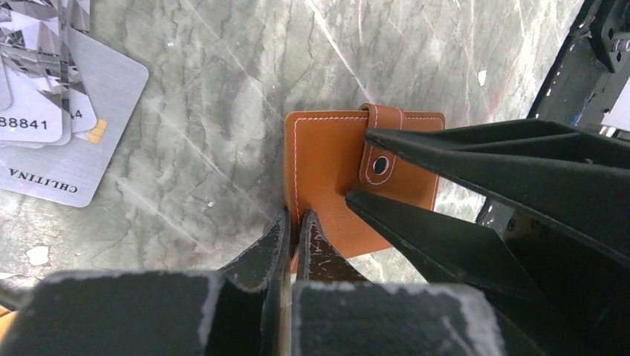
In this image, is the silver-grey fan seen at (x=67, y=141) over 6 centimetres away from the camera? Yes
